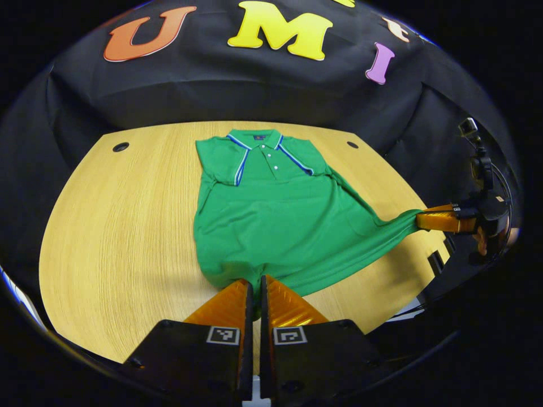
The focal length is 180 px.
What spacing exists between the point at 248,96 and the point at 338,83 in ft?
1.13

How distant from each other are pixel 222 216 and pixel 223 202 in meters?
0.03

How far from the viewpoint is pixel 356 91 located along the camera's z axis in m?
0.54

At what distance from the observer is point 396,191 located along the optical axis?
0.47 meters

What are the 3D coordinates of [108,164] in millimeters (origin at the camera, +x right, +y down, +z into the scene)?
(-421, -120, 315)

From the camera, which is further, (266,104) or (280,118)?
(280,118)

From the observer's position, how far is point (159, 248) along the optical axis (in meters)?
0.23

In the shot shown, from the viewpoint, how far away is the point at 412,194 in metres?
0.50

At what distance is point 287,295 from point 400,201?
50.8 cm

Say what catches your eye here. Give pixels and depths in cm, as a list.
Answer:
- green polo shirt (272, 220): 30.4 cm
- wooden table (126, 226): 23.2 cm

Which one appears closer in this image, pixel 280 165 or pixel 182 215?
pixel 182 215

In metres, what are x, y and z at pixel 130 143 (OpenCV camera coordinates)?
(-0.418, -0.211, 0.392)

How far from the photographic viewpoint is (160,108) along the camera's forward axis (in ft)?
1.44

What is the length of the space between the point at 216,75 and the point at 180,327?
0.65m

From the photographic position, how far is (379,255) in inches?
9.84

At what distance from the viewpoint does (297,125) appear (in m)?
0.65

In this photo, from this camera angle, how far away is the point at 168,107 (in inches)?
17.71
